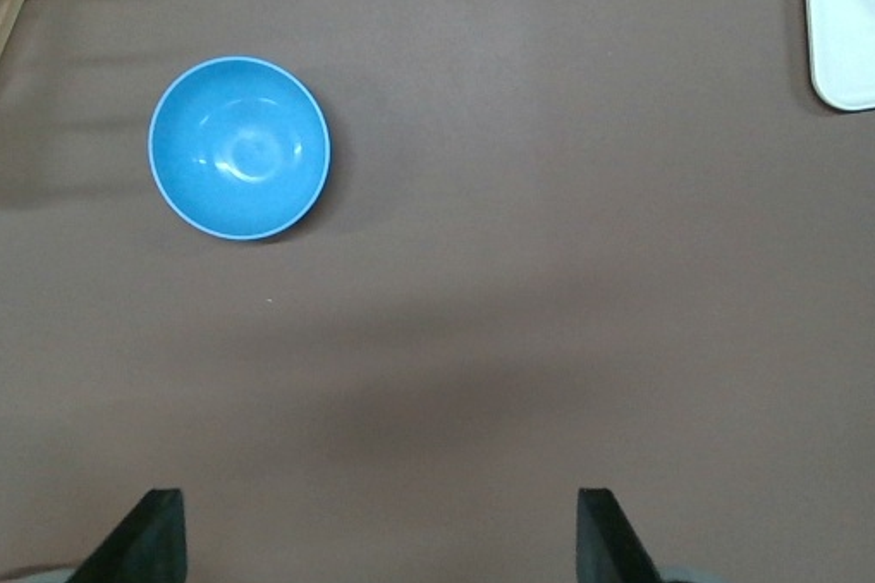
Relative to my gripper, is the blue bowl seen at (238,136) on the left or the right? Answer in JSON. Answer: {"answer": "left"}
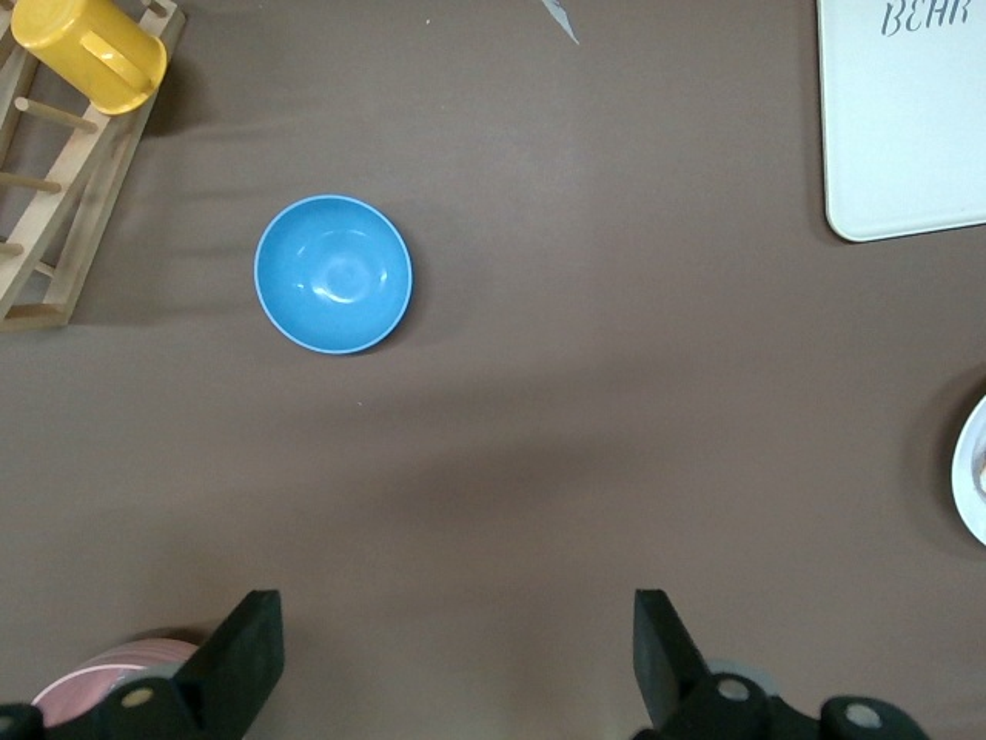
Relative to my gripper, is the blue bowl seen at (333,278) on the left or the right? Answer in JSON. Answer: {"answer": "left"}
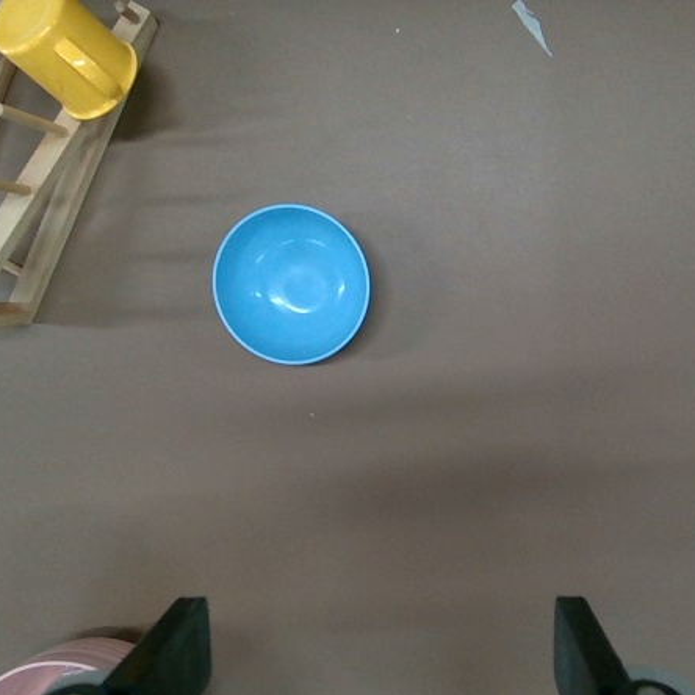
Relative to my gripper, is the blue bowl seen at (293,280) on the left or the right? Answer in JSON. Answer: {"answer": "left"}
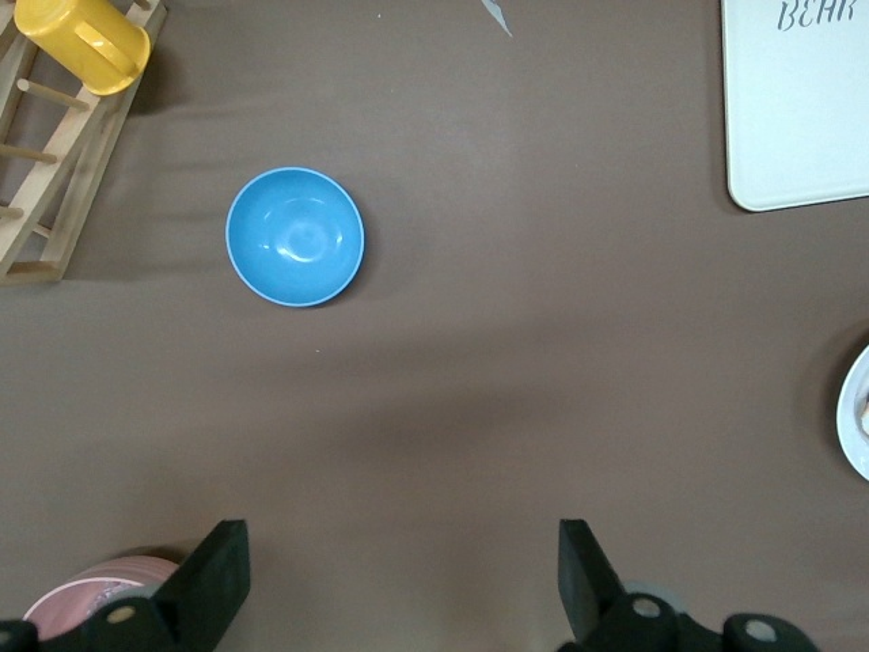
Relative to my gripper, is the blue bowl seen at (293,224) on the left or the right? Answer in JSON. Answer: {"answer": "left"}
